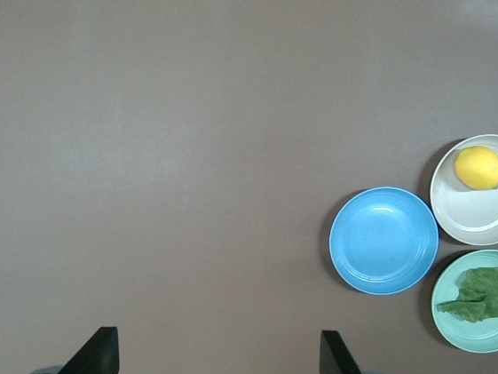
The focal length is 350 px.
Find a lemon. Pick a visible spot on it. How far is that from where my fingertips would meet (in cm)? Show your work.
Where the fingertips would meet: at (219, 347), depth ≈ 16.4 cm
Lemon: at (478, 168), depth ≈ 56.2 cm
Ahead = object depth − fingertip depth = 56.2 − 16.4 = 39.8 cm
Right of the fingertips ≈ 40.2 cm
Down from the fingertips ≈ -14.3 cm
Straight-line distance = √(ahead² + right² + down²) = √(39.8² + 40.2² + (-14.3)²) = 58.3 cm
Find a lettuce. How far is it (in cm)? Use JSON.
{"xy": [486, 295], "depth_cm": 63.3}
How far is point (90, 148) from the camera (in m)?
0.631
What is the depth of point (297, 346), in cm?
66.6
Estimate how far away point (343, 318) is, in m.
0.660
